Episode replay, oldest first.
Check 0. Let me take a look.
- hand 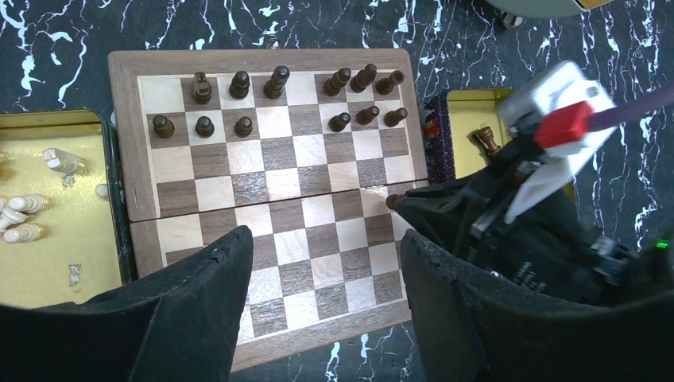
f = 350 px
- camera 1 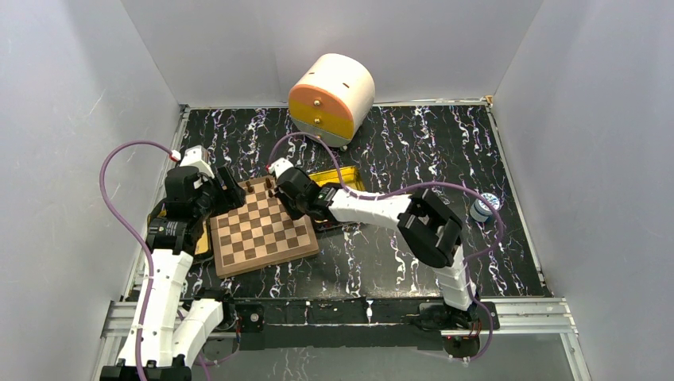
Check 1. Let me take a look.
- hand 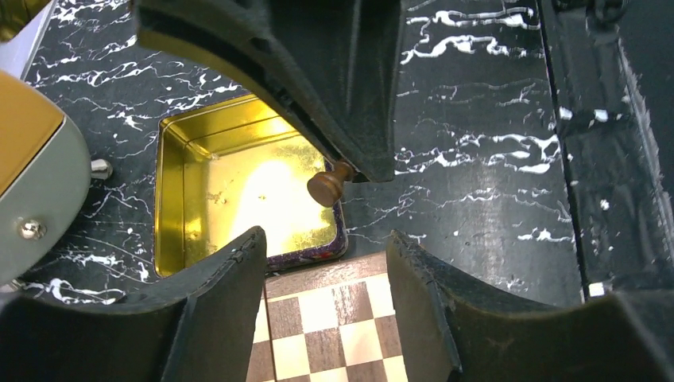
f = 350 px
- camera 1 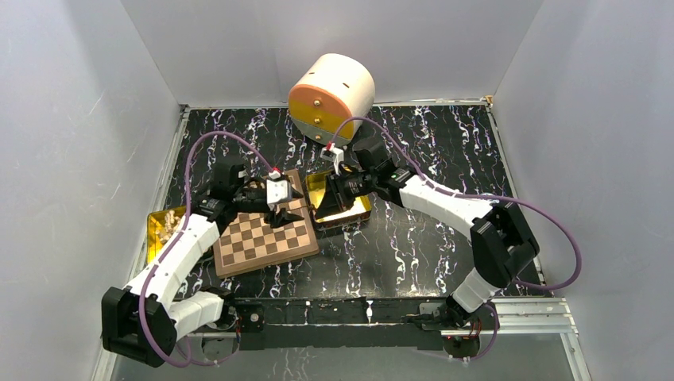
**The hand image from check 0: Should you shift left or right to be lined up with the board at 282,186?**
Left

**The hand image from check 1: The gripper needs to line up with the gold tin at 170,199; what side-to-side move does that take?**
Left: 0.162 metres

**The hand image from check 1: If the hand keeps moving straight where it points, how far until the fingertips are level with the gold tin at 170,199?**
About 0.138 metres

